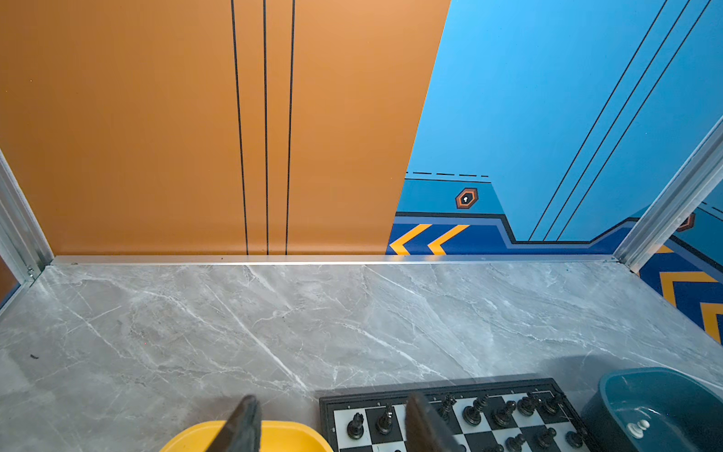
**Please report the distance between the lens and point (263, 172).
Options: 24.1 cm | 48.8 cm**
48.8 cm

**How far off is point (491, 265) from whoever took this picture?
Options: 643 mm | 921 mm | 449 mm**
643 mm

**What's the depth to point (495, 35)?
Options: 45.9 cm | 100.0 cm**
45.9 cm

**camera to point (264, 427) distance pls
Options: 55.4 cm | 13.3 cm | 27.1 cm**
27.1 cm

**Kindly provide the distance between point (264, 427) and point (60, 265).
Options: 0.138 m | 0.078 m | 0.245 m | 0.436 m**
0.436 m

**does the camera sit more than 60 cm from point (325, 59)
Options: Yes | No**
No

